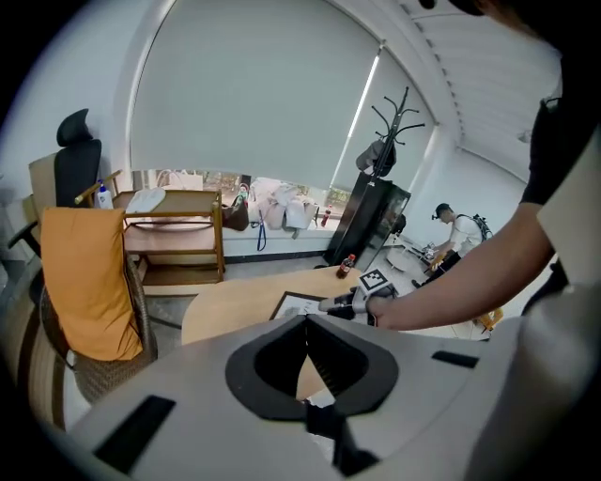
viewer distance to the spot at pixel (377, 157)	86 centimeters.
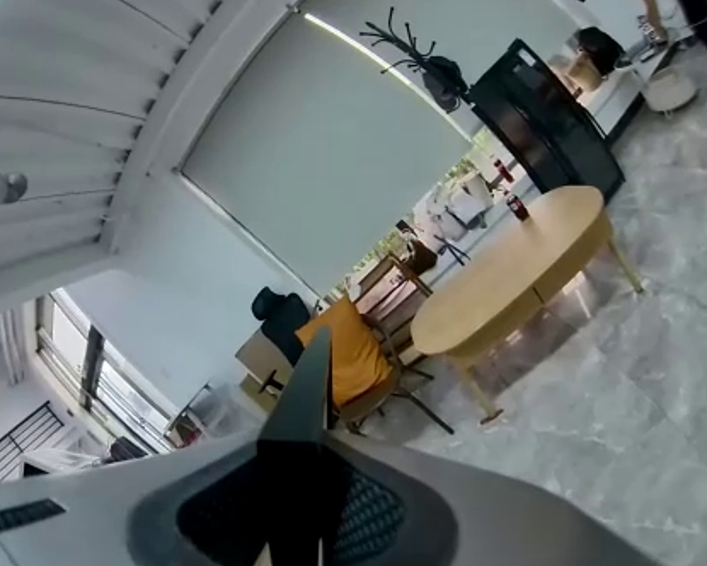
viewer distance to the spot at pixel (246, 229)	211 centimeters.
